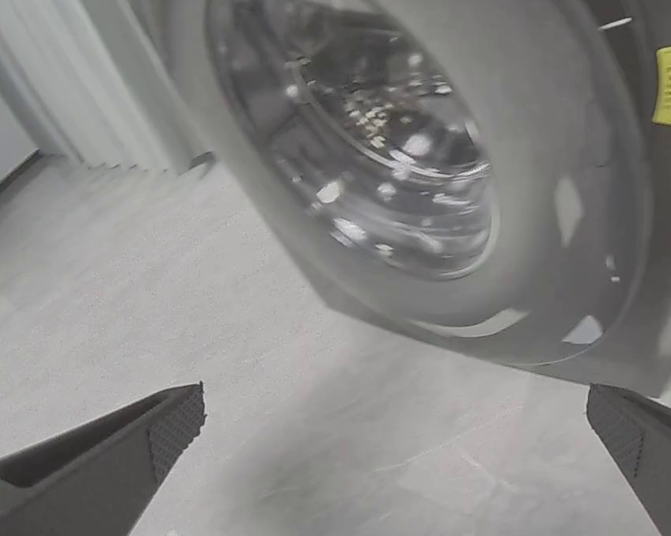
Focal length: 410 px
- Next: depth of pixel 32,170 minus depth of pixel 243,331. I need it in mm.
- 2333 mm
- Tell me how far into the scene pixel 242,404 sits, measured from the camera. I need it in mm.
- 788 mm
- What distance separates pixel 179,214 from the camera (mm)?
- 1418 mm
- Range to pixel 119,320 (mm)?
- 1141 mm
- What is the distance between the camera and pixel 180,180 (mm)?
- 1627 mm
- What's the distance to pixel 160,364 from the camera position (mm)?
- 951 mm
